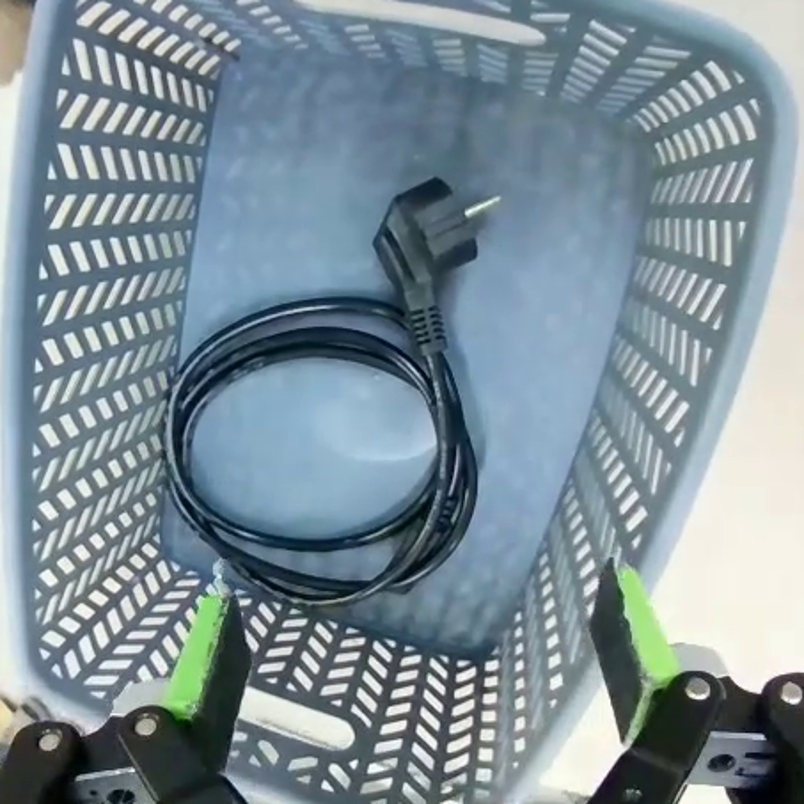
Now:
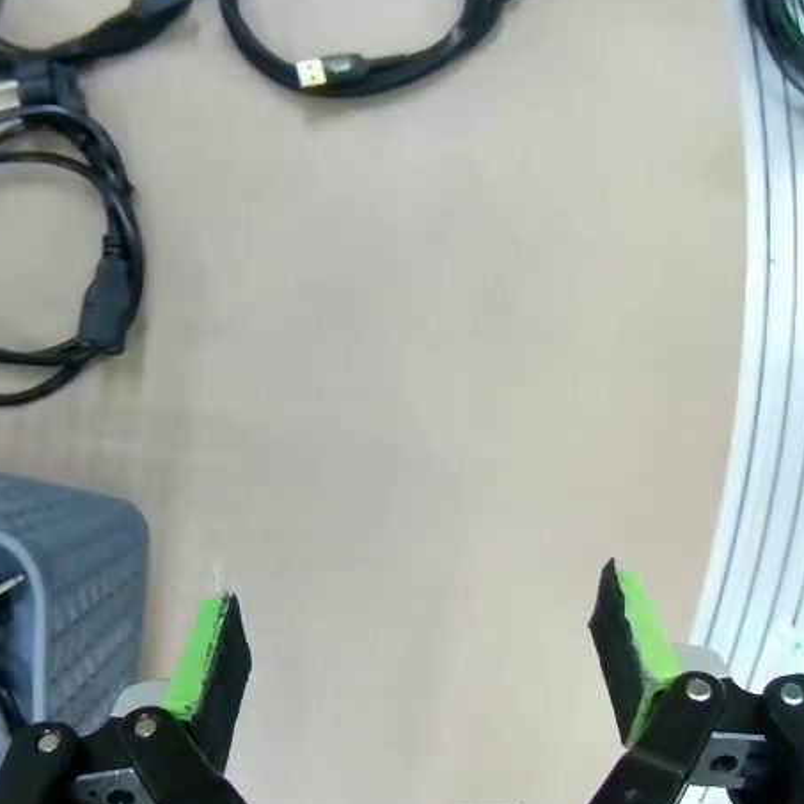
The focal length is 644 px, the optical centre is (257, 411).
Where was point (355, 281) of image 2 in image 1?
out of view
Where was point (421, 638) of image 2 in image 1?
out of view
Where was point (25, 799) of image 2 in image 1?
on the gripper
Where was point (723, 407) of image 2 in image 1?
out of view
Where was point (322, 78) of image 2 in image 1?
out of view
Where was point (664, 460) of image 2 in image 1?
out of view
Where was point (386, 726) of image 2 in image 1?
out of view
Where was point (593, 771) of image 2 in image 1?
out of view
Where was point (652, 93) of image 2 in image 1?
out of view
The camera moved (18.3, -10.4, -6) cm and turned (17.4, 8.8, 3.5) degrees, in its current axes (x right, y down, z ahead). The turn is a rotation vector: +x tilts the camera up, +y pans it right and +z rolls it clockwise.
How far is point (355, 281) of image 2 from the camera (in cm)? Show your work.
Match in image 1: out of view, so can't triangulate
Depth ≈ 30.6 cm
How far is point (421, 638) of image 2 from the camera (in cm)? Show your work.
Match in image 1: out of view, so can't triangulate
Depth ≈ 30.4 cm
